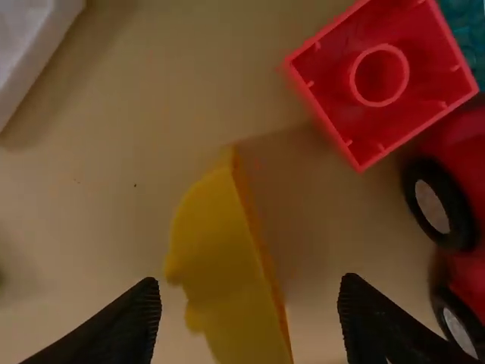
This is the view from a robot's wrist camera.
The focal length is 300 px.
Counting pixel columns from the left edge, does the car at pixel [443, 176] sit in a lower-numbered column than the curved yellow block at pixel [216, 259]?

No

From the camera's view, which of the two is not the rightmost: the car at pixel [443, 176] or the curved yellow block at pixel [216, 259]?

The curved yellow block

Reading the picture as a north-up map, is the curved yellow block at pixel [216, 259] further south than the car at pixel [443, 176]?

Yes

